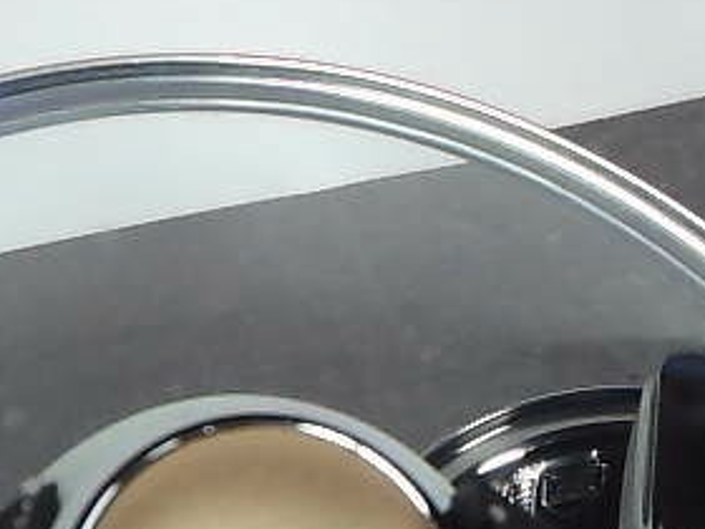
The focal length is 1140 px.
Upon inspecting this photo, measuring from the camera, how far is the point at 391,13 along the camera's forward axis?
2.756 feet

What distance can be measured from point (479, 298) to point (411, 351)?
0.069 meters

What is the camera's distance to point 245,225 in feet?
2.805

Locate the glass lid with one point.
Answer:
(190, 182)

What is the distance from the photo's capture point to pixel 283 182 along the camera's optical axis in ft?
2.934

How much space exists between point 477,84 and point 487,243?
14.7 cm

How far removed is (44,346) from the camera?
74.9cm

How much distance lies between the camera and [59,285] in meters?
0.806

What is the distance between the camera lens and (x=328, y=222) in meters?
0.851

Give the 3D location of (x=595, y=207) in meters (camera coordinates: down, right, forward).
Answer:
(-0.010, 0.042, 0.201)

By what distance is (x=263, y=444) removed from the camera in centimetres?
10.9

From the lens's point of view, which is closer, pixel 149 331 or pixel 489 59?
pixel 149 331

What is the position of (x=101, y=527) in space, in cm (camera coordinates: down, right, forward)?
(2.5, -2.4, 10.6)

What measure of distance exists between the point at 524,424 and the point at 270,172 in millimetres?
468

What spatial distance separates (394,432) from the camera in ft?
2.188

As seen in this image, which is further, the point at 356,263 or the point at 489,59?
the point at 489,59

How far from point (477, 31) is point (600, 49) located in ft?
0.352

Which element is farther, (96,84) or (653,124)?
(653,124)
